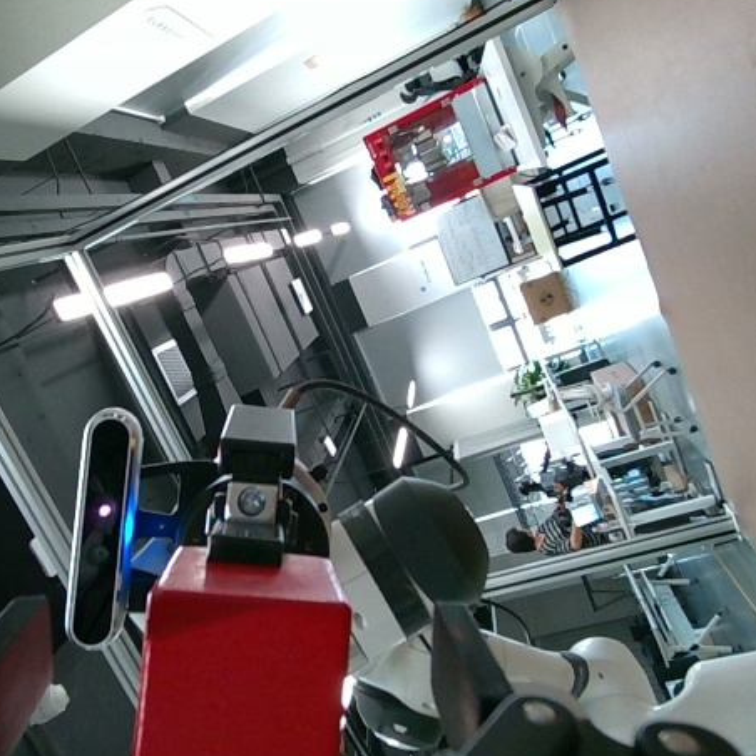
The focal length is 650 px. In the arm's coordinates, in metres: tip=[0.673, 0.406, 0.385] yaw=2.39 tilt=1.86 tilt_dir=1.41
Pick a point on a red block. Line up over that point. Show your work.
Red block: pixel (246, 678)
Where the gripper would land: (276, 606)
Error right in the picture ≈ 0.005 m (measured in the arm's xy plane; from this camera angle, the point appears left of the landing spot)
Error up in the picture ≈ 0.014 m (measured in the arm's xy plane; from this camera angle, the point appears below the landing spot)
Picture right, in the arm's axes = (cos(yaw), sin(yaw)) = (cos(2.39), sin(2.39)) = (-0.731, 0.683)
Picture up, in the arm's axes = (-sin(yaw), cos(yaw)) = (-0.683, -0.731)
Move = error right × picture right + error up × picture up = 0.005 × (-0.731, 0.683) + 0.014 × (-0.683, -0.731) = (-0.013, -0.007) m
Goal = tip + move = (0.673, 0.406) + (-0.013, -0.007) = (0.660, 0.399) m
Length of the move = √((-0.013)² + (-0.007)²) = 0.015 m
Lined up already (within 0.02 m)? 0.015 < 0.02, so yes
